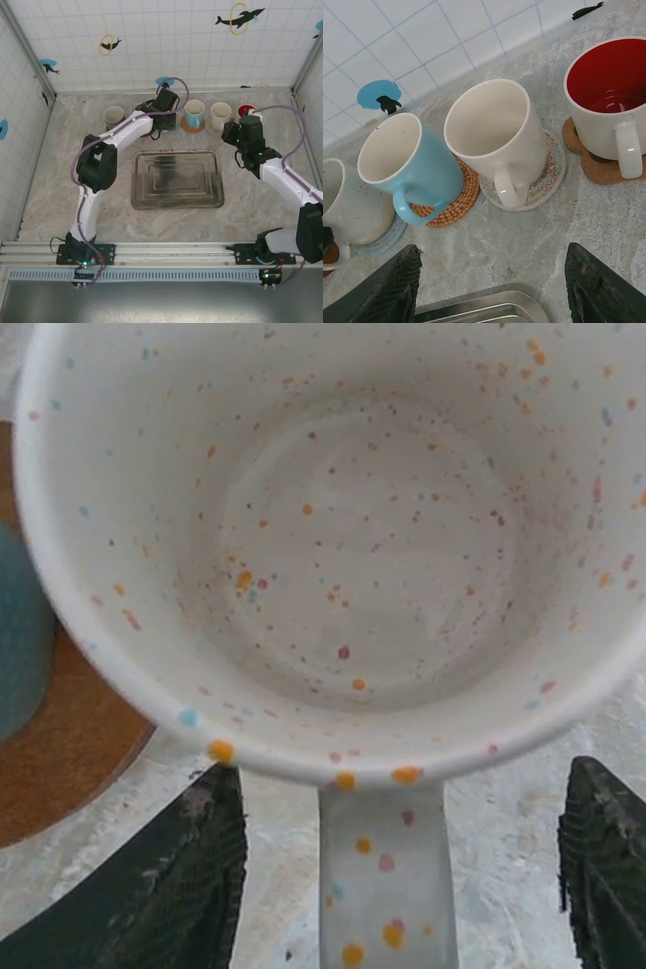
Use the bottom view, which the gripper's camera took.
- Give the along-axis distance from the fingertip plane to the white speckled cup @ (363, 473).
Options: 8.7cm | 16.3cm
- 8.7cm
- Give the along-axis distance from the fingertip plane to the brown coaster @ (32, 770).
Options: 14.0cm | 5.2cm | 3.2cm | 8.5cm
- 5.2cm
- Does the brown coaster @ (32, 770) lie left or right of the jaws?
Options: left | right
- left
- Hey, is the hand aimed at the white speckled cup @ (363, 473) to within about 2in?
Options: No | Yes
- Yes
